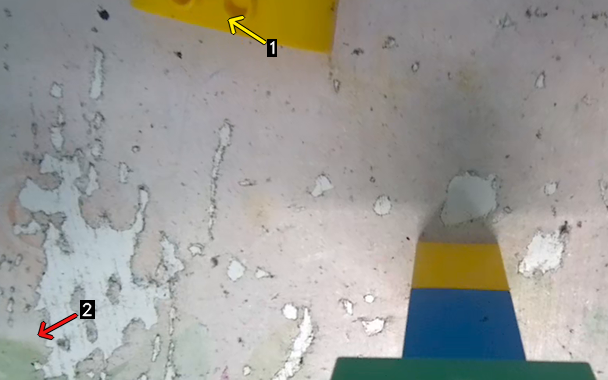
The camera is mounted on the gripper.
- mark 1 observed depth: 18 cm
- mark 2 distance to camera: 25 cm
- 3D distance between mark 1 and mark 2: 15 cm
